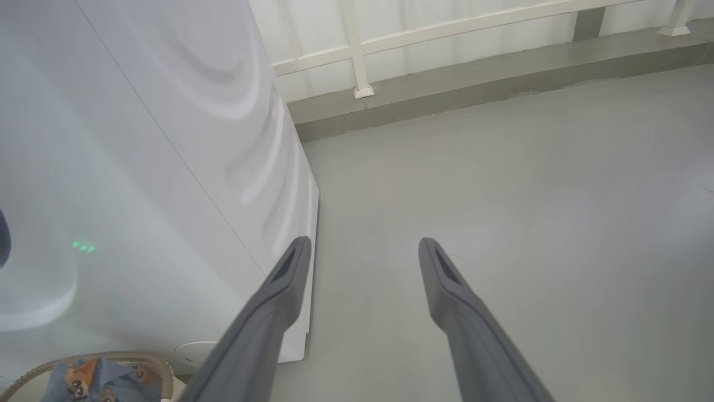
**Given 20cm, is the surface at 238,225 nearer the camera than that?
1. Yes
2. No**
2.

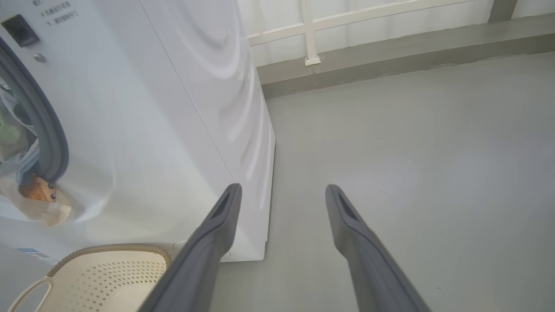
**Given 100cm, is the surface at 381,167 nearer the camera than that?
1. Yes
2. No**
1.

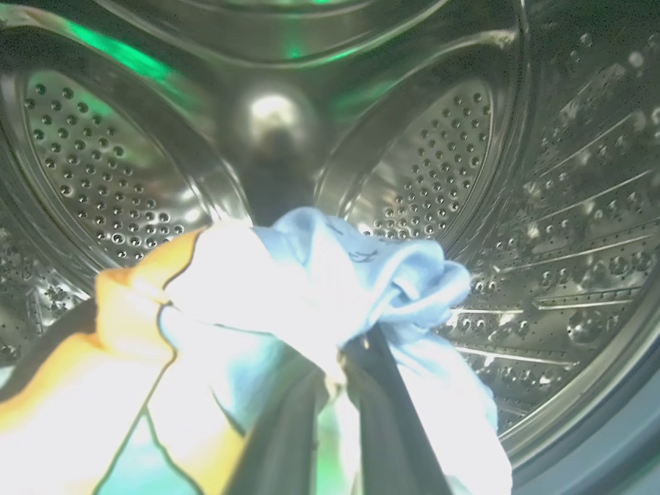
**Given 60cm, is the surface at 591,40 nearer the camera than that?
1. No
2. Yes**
2.

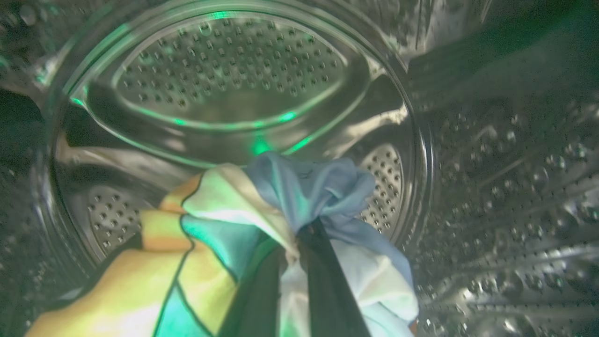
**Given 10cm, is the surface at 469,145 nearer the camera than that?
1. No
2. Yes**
1.

